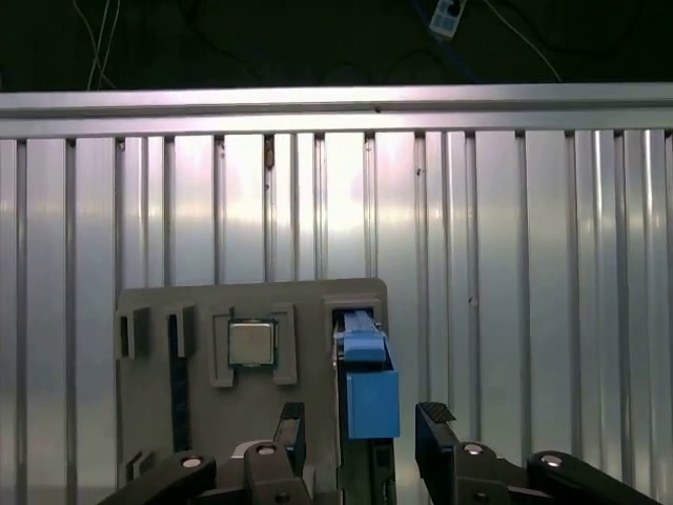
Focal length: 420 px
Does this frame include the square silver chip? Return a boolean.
true

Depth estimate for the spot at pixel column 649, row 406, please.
32.3 cm

